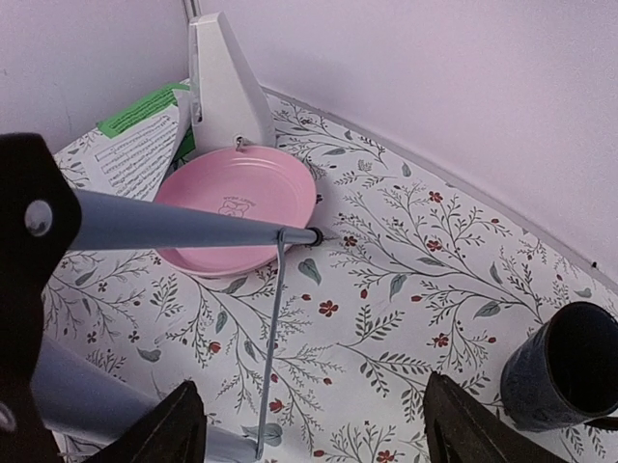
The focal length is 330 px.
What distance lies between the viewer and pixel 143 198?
410 mm

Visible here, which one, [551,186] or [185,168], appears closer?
[551,186]

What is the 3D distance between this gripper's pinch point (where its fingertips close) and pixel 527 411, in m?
0.20

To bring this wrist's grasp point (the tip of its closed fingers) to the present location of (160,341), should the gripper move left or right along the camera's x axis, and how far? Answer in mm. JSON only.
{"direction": "left", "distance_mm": 144}

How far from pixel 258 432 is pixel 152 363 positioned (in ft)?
0.39

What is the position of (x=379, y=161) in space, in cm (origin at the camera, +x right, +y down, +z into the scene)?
(9.2, -9.1, 42.8)

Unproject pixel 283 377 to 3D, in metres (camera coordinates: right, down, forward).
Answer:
(-0.023, 0.124, 0.256)

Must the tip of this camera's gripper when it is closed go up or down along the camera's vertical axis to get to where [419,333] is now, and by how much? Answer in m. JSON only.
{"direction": "down", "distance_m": 0.040}

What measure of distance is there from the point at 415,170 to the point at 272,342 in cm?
28.2

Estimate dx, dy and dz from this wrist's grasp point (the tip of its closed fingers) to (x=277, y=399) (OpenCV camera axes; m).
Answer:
(-0.028, 0.087, 0.150)

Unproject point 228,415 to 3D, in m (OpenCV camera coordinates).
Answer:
(-0.067, 0.152, 0.235)

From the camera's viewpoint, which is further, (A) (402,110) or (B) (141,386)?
(A) (402,110)

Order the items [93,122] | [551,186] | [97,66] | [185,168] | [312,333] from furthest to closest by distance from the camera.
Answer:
[93,122] > [97,66] > [185,168] > [551,186] > [312,333]

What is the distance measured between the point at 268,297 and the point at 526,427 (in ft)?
0.86

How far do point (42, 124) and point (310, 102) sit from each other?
0.59 m

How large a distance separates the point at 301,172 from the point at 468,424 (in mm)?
343

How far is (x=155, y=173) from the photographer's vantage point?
1.459 ft

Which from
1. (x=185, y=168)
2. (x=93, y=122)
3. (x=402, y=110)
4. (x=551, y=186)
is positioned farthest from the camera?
(x=93, y=122)

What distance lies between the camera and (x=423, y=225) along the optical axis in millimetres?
353

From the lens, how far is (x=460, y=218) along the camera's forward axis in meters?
0.35

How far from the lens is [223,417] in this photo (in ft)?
0.77

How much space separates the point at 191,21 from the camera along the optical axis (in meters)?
0.31

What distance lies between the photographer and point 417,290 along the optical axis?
0.30 metres

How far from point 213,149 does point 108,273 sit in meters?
0.21

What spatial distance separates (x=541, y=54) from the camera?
246 mm

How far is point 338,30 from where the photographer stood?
16.59 inches

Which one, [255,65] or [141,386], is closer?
[141,386]
